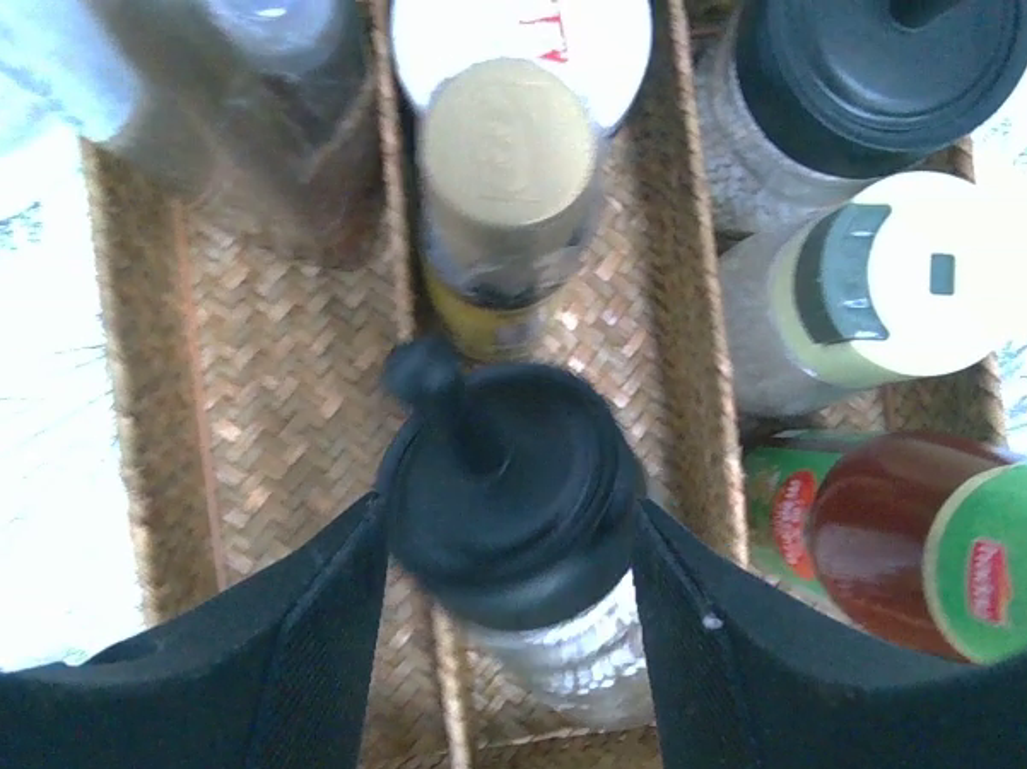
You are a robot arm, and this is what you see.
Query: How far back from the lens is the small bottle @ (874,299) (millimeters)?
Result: about 163 millimeters
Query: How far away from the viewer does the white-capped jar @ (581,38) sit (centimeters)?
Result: about 16.9 centimeters
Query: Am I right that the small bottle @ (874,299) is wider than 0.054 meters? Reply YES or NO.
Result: NO
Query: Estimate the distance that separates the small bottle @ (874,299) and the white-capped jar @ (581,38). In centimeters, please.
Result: about 8.9 centimeters
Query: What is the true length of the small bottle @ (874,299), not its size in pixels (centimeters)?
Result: about 7.4 centimeters
